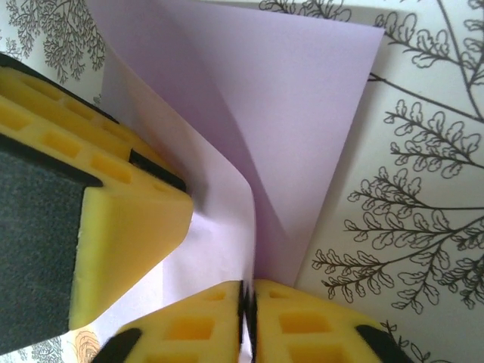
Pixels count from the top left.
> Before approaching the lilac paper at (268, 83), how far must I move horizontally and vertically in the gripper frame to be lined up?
right: 0.5 centimeters / up: 6.2 centimeters
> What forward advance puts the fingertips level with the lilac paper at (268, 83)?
1.3 centimeters
